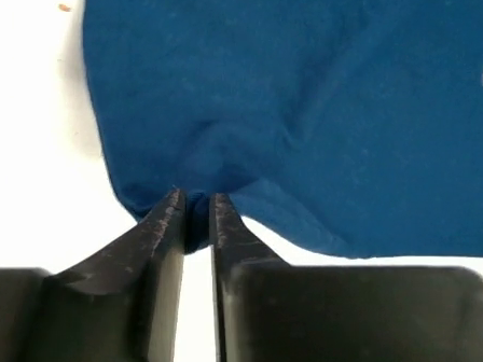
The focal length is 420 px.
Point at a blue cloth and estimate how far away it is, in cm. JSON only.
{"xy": [287, 42], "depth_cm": 25.0}
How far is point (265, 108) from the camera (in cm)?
26.1
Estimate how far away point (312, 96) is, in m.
0.261
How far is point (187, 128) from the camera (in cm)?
25.7
